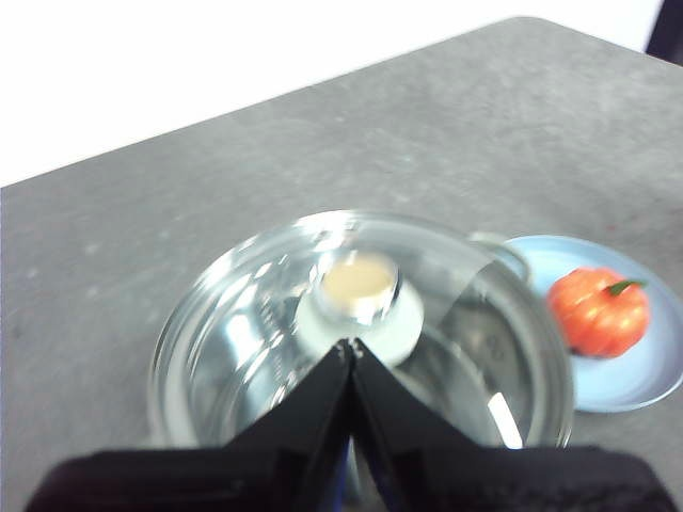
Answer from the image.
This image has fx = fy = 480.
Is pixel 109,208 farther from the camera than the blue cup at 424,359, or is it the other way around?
not in this picture

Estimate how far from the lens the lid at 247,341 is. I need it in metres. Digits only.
0.347

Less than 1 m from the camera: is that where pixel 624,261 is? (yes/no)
yes

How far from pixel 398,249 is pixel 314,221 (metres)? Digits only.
0.067

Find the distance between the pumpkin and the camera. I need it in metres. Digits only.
0.401

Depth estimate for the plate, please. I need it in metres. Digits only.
0.414

